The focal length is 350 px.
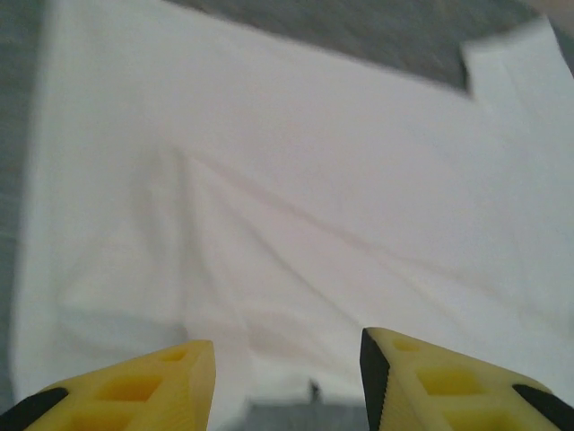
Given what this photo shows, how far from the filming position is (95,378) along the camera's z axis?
2.64 inches

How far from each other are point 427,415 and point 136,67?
0.28 meters

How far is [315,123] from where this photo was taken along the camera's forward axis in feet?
1.00

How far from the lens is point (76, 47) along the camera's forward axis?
0.24 metres

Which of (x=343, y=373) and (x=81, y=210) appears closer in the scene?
(x=81, y=210)

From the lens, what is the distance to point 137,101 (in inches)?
9.97

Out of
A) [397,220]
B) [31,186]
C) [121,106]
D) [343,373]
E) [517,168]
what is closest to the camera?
[31,186]

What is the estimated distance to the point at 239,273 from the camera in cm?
26.4

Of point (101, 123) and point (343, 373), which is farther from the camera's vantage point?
point (343, 373)

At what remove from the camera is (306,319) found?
27.8 cm

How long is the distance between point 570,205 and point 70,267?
1.713 feet

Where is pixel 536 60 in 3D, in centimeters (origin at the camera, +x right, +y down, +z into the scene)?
(31.4, -19.2, 43.1)

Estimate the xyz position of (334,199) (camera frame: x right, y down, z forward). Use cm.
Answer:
(4.4, -1.4, 30.1)

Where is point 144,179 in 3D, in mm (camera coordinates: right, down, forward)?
(-97, -26, 248)

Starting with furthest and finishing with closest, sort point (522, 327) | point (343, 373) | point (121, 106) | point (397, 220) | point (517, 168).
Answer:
point (517, 168) > point (522, 327) > point (397, 220) > point (343, 373) > point (121, 106)

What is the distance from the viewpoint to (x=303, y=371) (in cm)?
27.2

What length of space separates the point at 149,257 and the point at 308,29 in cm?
23.9

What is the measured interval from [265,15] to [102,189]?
0.20m

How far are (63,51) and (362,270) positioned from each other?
27.8cm

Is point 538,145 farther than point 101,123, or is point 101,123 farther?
point 538,145

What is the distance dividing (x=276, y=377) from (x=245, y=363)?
2.8 cm

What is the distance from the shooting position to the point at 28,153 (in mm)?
224

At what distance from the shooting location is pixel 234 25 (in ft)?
0.95
